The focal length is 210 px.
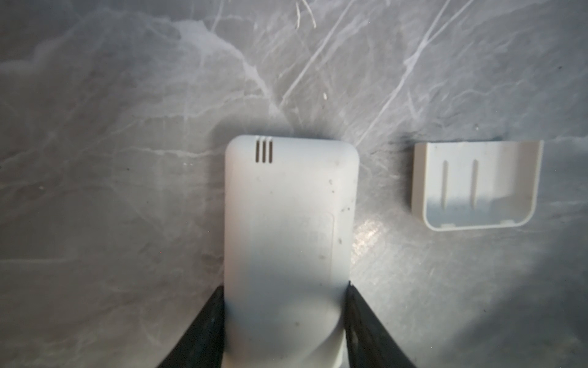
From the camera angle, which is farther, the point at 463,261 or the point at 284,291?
the point at 463,261

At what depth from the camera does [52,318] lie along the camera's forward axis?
0.311 ft

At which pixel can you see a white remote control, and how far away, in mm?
(291, 223), 79 mm

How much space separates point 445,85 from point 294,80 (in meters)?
0.072

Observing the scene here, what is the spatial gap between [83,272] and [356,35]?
0.159 m

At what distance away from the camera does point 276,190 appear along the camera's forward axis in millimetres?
77

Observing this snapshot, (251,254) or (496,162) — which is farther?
(496,162)

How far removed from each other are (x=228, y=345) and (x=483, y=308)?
5.35 inches

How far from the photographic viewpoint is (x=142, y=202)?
0.302 feet

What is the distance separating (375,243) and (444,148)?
5.5 centimetres

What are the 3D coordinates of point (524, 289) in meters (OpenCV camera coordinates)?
(0.132, 0.057, 0.114)

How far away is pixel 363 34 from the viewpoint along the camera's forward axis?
0.092 m

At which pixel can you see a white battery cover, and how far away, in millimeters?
(476, 184), 103 millimeters

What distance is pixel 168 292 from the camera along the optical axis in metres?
0.098

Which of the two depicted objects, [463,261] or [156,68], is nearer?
[156,68]

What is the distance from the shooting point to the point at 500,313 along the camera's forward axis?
0.376ft

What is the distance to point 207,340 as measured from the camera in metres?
0.067

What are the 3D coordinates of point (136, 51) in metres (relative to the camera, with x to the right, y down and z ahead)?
(-0.062, -0.050, 0.085)

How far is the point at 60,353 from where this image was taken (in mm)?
97
